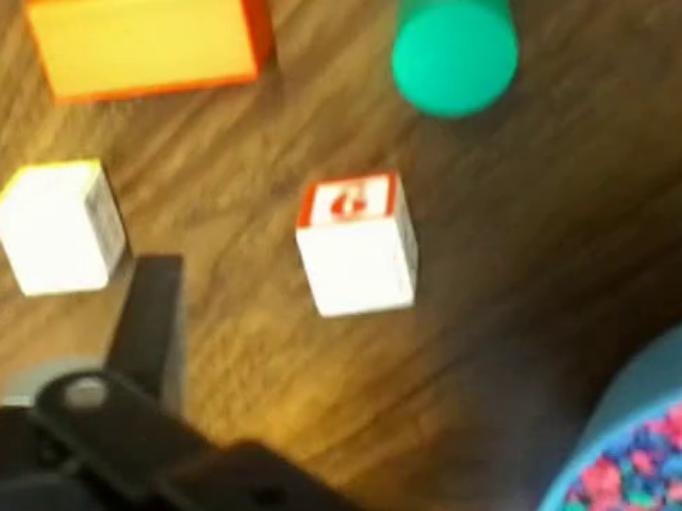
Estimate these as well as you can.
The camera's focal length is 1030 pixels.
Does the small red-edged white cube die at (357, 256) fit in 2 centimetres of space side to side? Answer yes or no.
No

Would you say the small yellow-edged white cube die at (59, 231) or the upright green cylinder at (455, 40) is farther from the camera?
The small yellow-edged white cube die

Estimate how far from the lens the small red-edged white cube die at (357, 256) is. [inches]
11.9 inches

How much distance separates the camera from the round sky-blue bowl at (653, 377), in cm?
29.9 centimetres

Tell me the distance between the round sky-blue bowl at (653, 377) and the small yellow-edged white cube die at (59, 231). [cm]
18.1 centimetres

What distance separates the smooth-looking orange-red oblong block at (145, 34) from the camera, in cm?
27.8 centimetres

